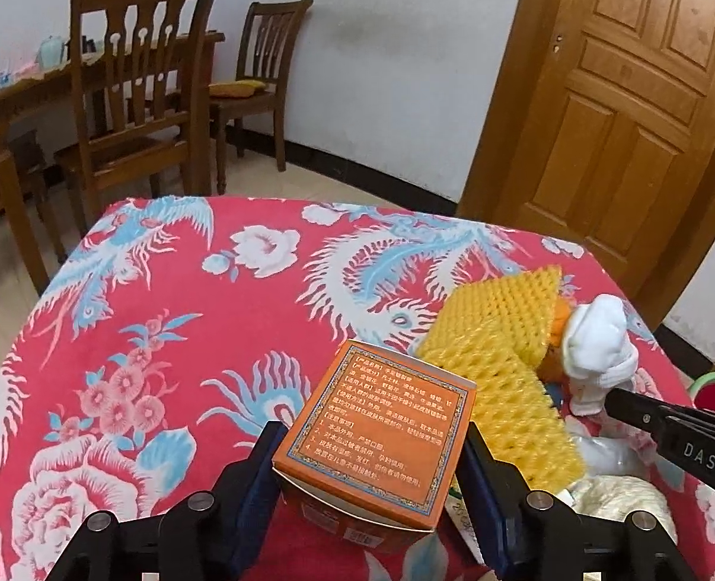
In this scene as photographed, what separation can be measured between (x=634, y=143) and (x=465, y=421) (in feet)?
5.130

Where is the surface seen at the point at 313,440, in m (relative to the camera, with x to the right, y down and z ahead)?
(-0.012, 0.038, 0.087)

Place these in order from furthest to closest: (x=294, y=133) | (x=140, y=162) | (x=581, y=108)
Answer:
(x=294, y=133) > (x=581, y=108) > (x=140, y=162)

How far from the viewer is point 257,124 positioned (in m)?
1.861

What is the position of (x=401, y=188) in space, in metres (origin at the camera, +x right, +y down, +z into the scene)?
(0.192, -0.463, 1.609)

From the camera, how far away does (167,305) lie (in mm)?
228

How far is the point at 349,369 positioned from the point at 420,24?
1.553m

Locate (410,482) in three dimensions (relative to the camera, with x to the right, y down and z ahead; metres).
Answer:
(0.013, 0.047, 0.080)

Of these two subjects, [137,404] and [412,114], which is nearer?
[137,404]

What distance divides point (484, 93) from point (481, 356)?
1368mm

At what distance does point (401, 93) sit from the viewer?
138.5 centimetres

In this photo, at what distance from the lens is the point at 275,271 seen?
271mm

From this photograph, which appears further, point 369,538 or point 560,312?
point 560,312

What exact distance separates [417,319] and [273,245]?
134 millimetres

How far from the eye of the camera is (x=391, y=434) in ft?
0.296

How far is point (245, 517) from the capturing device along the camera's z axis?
65 millimetres

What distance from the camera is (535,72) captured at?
3.739ft

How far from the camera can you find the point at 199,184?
127.0cm

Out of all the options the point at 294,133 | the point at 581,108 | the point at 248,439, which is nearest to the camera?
the point at 248,439

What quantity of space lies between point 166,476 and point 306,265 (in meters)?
0.183

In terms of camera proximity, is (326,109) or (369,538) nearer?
(369,538)

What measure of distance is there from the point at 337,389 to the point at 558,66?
63.03 inches

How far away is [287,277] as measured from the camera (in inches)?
10.55
